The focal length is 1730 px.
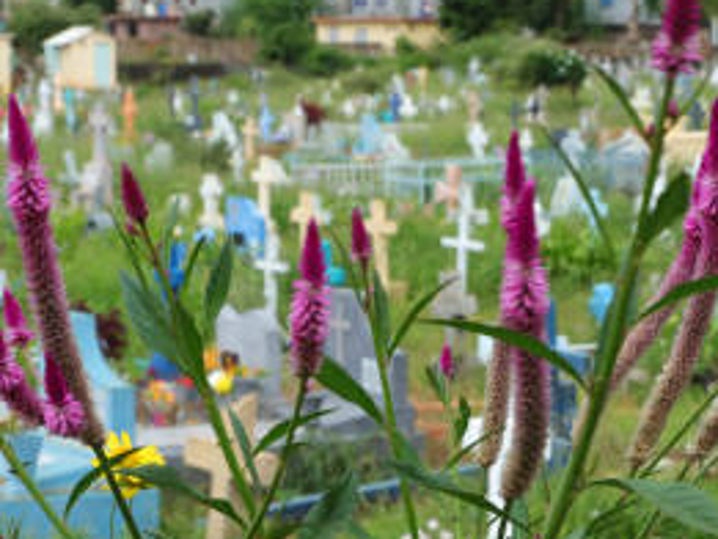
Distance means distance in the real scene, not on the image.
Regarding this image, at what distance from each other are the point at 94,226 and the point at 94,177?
1676 mm

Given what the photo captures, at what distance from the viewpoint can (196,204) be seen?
17.0m

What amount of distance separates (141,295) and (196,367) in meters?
0.08

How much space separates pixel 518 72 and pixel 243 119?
11113 millimetres

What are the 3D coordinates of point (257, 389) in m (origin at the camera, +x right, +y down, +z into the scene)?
(-0.52, 0.62, 8.93)

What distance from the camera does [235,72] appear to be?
46436 millimetres

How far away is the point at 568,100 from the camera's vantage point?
3053 centimetres

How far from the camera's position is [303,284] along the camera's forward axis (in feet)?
4.00

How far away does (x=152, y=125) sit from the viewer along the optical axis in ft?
82.3

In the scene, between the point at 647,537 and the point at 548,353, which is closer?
the point at 548,353

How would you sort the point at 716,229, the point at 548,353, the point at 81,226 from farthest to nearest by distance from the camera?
the point at 81,226, the point at 716,229, the point at 548,353

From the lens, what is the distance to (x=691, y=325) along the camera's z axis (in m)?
1.26

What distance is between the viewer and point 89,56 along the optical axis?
40.0 m

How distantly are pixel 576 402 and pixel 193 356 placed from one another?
23.3ft

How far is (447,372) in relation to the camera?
155 centimetres

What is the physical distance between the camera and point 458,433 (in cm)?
143

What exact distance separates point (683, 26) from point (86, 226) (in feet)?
48.0

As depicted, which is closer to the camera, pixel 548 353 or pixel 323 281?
pixel 548 353

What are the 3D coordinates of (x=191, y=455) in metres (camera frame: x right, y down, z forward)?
(-0.55, 0.60, 5.63)

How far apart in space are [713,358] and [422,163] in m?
8.80

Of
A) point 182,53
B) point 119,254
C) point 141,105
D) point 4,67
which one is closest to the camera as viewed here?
point 119,254

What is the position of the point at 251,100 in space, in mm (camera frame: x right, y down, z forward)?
(-2020, -3183, 33014)
